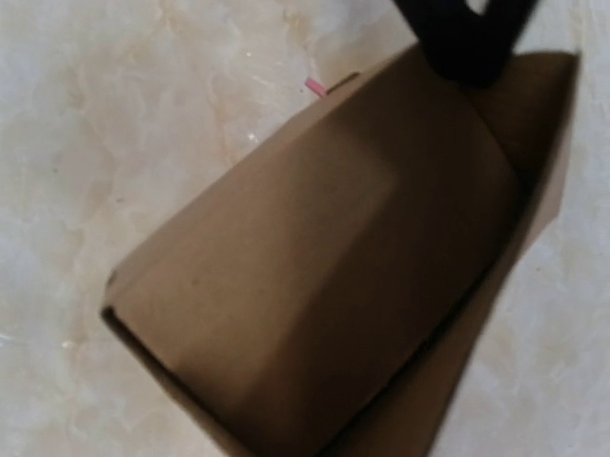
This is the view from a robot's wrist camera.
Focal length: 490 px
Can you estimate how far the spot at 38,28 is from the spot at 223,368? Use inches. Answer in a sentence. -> That's roughly 6.4 in.
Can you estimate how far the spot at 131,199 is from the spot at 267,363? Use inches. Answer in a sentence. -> That's roughly 4.5 in.
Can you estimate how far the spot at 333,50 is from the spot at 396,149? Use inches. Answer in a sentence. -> That's roughly 4.8 in.
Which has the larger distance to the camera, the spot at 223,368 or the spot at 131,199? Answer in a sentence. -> The spot at 131,199 is the farther one.
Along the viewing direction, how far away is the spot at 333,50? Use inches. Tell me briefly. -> Approximately 8.8 in.
